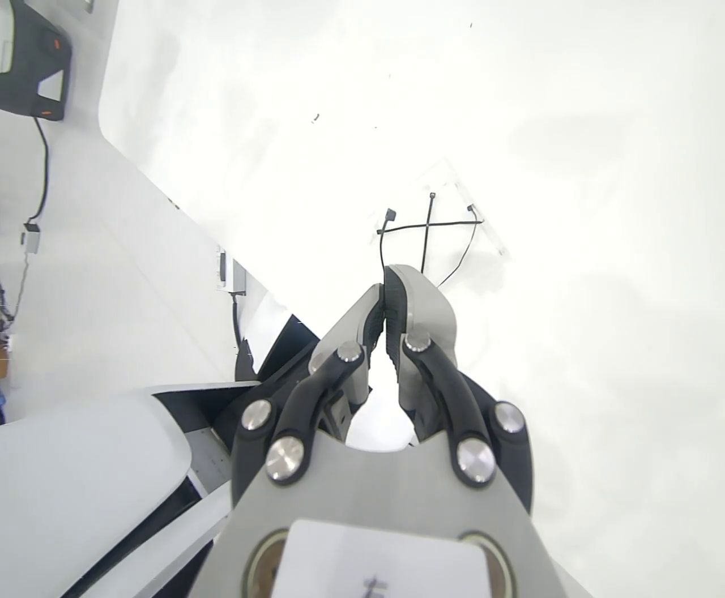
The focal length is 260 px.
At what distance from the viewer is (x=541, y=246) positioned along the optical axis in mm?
208

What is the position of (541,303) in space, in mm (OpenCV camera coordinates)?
(132, 20, 211)

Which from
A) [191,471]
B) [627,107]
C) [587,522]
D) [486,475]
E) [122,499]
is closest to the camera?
[486,475]

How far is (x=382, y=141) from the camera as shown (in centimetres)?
25.5

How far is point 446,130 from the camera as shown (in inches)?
9.06

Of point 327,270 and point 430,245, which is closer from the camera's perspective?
point 430,245

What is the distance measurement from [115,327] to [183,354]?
2.538ft

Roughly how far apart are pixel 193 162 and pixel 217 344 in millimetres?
1330

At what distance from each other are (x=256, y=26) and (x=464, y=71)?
0.890ft

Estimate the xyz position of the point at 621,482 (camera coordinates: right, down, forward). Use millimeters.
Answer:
(186, 160, 198)

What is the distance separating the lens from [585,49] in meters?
0.186

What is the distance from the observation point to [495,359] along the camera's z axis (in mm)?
230

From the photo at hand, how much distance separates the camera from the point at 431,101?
0.233m

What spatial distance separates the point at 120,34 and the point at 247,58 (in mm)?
315

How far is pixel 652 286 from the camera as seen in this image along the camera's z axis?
7.20 inches

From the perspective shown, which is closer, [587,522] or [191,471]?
[587,522]

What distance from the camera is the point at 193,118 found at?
0.362 metres
